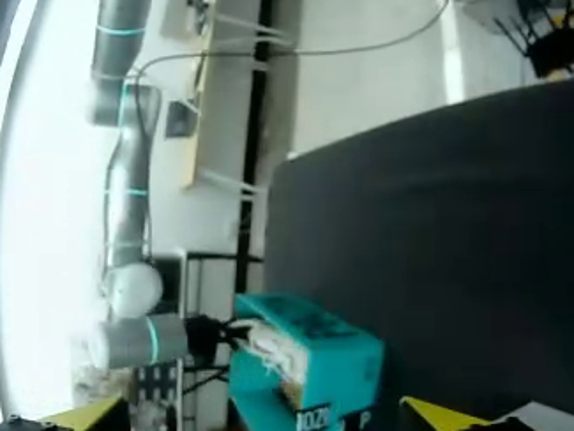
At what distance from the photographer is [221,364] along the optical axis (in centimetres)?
344.2

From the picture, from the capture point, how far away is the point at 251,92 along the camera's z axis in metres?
3.62

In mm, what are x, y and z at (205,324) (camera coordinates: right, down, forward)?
(-176, 234, 771)

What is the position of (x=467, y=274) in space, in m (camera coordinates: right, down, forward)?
(0.257, 0.077, 0.483)

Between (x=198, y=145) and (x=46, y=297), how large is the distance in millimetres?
1913

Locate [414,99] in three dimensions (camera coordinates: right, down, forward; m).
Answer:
(0.630, -0.588, 1.726)

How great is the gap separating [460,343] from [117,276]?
63.0 centimetres

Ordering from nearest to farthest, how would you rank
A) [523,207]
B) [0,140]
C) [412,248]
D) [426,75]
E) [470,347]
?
[523,207], [470,347], [412,248], [426,75], [0,140]

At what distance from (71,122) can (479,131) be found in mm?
3320

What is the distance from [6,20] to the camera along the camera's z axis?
2223mm

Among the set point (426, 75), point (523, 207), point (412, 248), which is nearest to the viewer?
point (523, 207)

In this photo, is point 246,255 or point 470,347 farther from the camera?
point 246,255

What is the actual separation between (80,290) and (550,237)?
3362 millimetres

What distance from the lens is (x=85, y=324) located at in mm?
2896

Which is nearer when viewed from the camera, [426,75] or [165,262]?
[426,75]

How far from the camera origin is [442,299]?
51.9cm

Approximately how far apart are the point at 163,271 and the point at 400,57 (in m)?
2.27

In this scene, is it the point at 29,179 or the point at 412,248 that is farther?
the point at 29,179

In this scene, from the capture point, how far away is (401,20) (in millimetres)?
1824

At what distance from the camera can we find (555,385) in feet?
1.05

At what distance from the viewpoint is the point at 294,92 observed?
118.61 inches

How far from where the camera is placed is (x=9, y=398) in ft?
8.38

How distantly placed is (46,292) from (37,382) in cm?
92.2
